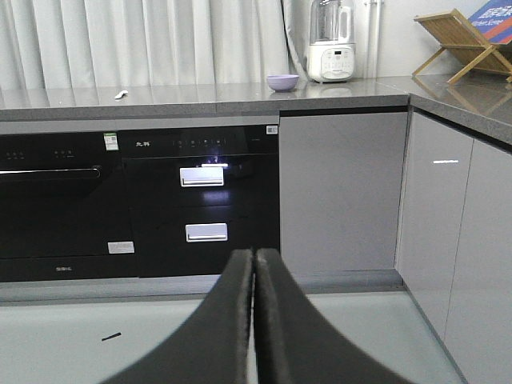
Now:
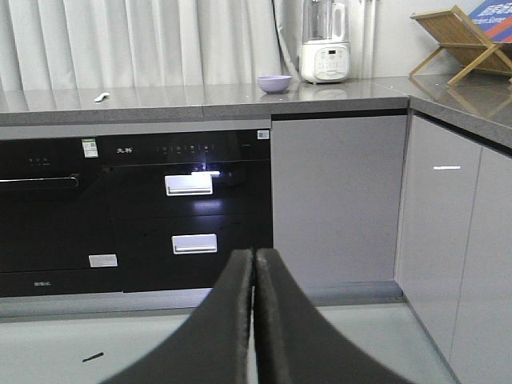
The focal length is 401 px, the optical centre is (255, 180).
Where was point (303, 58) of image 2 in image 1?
[310, 58]
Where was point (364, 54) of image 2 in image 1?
[369, 54]
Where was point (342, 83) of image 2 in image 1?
[347, 82]
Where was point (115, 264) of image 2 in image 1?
[132, 250]
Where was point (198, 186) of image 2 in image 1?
[211, 178]
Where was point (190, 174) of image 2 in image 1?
[201, 166]
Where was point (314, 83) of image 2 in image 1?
[321, 82]
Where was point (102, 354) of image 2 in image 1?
[120, 333]
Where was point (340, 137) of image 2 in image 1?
[344, 132]
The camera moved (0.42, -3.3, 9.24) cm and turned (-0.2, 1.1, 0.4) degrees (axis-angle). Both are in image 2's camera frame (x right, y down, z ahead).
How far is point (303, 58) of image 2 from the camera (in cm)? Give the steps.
Same point in image 1: (310, 58)
Lens distortion: small
Corrected for the turn = (310, 58) rotated by (0.2, -1.1, -0.4) degrees = (301, 56)
Disparity in x = 301 - 303 = -2 px, too small to triangulate
Depth by eye: about 179.2 cm
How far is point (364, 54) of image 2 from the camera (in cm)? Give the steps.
Same point in image 1: (369, 54)
Lens distortion: small
Corrected for the turn = (369, 54) rotated by (0.2, -1.1, -0.4) degrees = (360, 52)
Disparity in x = 360 - 364 = -4 px, too small to triangulate
Depth by eye: about 188.4 cm
